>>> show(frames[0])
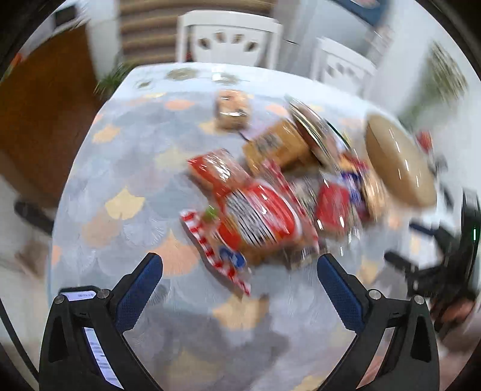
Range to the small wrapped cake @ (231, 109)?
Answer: roughly 0.258 metres
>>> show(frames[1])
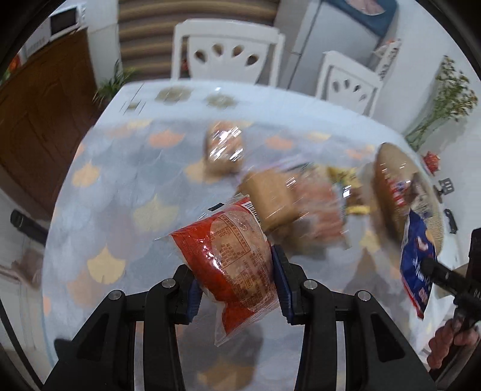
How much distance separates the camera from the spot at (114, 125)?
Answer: roughly 0.278 metres
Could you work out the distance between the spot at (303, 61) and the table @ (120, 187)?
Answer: roughly 1.109 metres
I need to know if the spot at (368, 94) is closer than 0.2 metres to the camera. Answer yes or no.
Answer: no
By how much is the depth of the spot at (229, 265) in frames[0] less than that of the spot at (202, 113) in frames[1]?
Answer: 0.168 metres
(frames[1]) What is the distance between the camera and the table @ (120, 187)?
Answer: roughly 0.219 metres
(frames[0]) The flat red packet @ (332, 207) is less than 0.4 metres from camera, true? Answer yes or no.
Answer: yes
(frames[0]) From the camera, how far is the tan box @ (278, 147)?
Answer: roughly 0.210 metres
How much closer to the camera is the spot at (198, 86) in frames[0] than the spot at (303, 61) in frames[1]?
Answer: 0.440 metres
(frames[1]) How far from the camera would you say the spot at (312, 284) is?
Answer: roughly 0.073 metres
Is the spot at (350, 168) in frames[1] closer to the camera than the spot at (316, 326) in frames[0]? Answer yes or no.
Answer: no
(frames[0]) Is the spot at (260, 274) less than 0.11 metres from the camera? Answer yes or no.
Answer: no
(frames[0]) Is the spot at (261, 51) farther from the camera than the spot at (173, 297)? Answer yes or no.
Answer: yes
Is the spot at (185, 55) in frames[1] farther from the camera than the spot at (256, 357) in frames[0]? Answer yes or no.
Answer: yes
